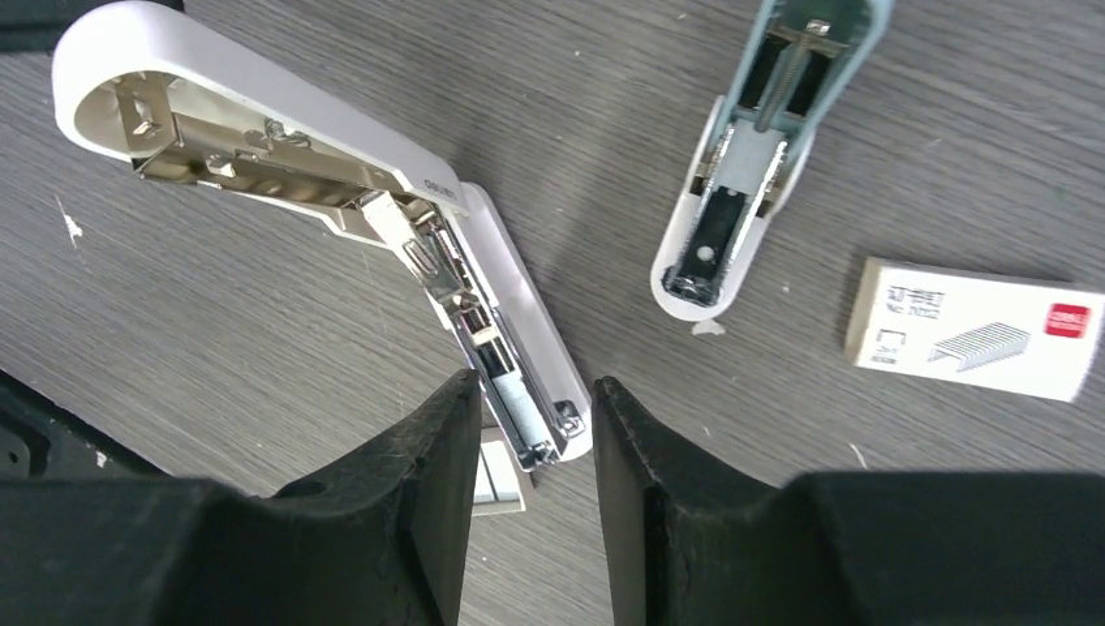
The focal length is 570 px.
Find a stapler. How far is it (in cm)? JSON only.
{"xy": [173, 103], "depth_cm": 10.4}
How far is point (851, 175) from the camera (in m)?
0.164
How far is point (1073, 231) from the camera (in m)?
0.153
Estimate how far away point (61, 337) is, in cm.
27.3
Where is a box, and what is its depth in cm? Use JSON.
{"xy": [961, 326], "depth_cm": 15.1}
